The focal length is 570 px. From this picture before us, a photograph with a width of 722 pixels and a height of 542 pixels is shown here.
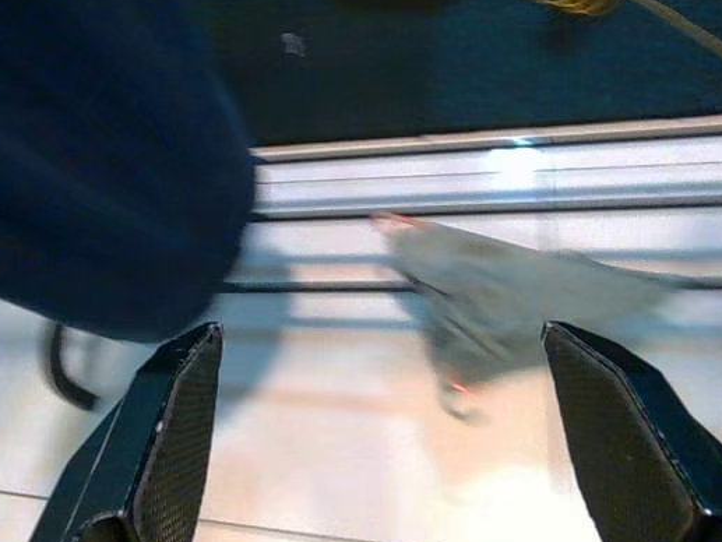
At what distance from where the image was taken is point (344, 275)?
847 millimetres

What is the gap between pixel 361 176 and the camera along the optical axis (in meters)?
0.90

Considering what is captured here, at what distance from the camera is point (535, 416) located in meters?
0.71

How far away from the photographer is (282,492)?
0.72m

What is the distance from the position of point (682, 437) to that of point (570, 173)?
81.6 cm

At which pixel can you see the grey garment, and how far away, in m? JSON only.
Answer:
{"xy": [503, 292], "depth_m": 0.668}

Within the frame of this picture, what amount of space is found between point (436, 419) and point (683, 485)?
679 millimetres

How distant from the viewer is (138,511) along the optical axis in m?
0.07

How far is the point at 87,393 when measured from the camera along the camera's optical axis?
80.6cm

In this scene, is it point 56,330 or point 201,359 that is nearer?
point 201,359

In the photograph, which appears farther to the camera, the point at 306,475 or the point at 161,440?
the point at 306,475

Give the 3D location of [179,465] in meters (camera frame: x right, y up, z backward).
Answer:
(-0.026, -0.028, -0.081)

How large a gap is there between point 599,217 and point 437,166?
24.5 centimetres

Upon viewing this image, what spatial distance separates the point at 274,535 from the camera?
695 mm

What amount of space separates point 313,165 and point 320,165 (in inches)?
0.48

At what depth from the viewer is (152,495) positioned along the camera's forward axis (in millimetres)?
72

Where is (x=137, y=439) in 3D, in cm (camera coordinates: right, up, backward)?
(-3.0, -2.3, -7.5)
